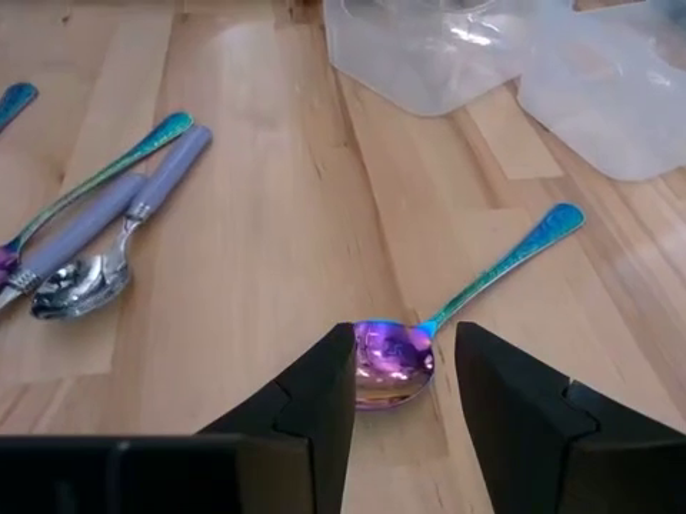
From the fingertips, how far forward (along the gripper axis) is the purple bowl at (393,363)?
approximately 7.1cm
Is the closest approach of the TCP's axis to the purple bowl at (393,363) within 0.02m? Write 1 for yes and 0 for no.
0
